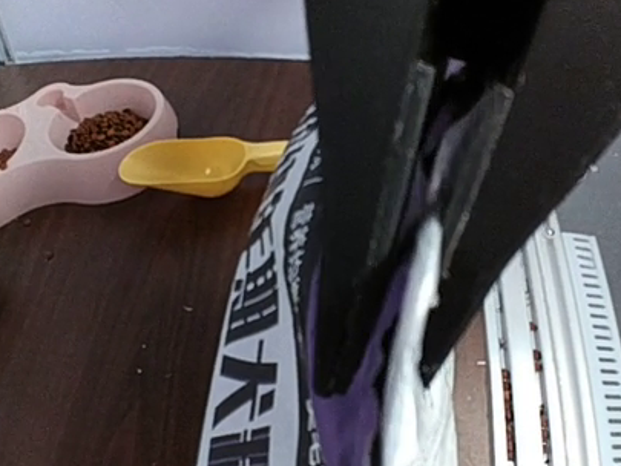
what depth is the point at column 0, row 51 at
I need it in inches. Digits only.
28.7

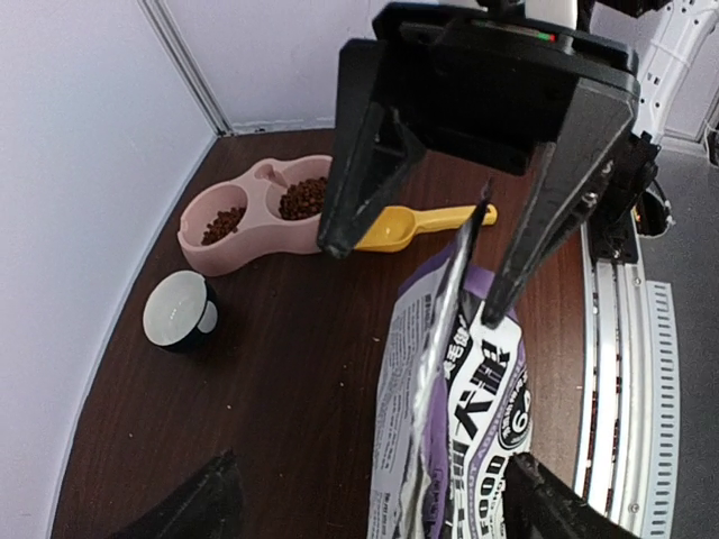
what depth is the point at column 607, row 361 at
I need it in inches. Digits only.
14.6

